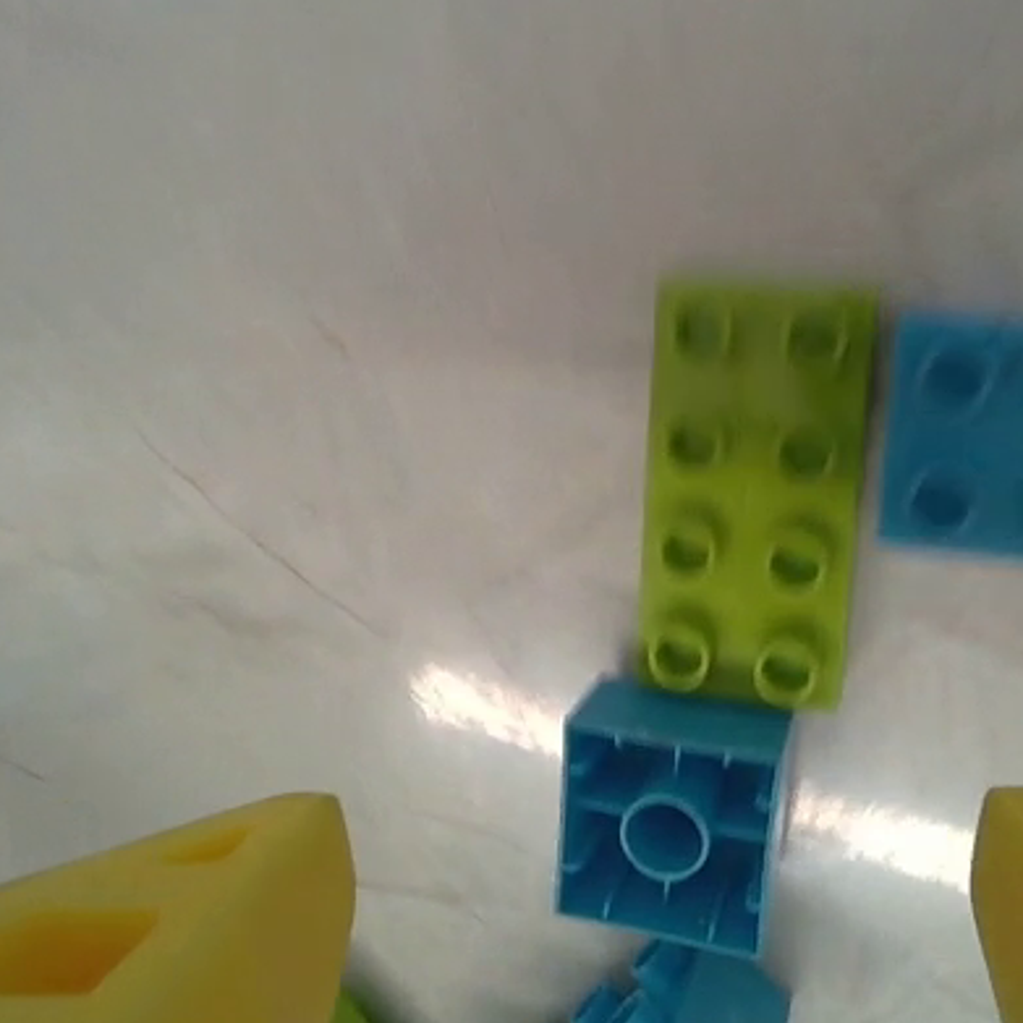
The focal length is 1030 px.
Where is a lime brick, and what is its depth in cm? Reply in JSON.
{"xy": [767, 485], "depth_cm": 15.0}
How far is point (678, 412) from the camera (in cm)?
15.2
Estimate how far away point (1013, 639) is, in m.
0.154
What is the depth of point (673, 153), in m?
0.156
